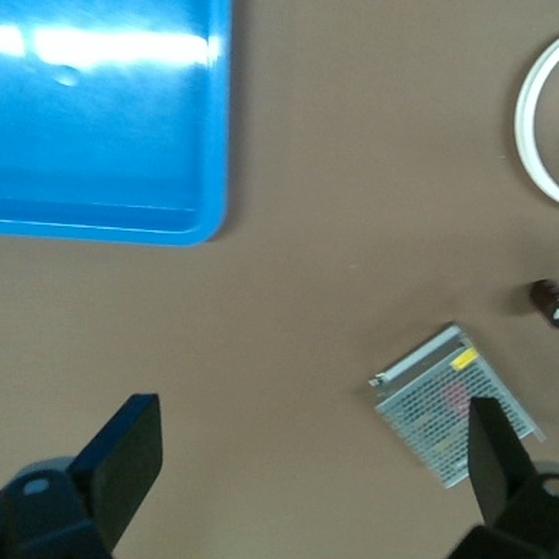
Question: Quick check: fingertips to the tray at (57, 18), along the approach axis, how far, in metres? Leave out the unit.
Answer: 0.30

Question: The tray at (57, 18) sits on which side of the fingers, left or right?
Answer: left

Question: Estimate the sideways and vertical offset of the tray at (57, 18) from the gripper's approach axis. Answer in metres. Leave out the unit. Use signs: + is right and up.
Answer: -0.23, 0.20

